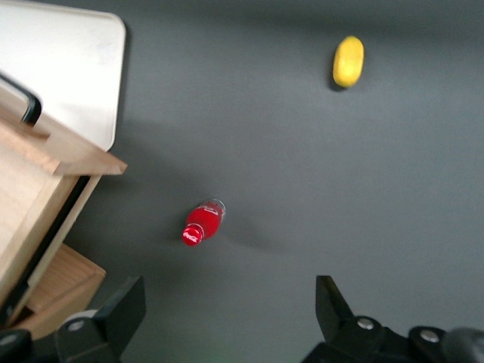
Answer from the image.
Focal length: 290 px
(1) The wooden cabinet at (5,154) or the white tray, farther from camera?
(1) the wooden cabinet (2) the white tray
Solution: (2) the white tray
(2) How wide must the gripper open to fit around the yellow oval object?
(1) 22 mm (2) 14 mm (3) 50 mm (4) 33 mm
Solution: (3) 50 mm
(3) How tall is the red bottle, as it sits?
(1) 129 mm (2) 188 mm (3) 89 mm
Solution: (2) 188 mm
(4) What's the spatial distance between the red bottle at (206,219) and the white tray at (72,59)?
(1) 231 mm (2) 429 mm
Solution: (2) 429 mm
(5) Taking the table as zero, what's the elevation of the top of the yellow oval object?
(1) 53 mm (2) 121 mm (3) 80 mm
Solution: (1) 53 mm
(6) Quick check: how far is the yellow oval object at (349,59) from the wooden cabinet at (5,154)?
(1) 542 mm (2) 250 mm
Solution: (1) 542 mm
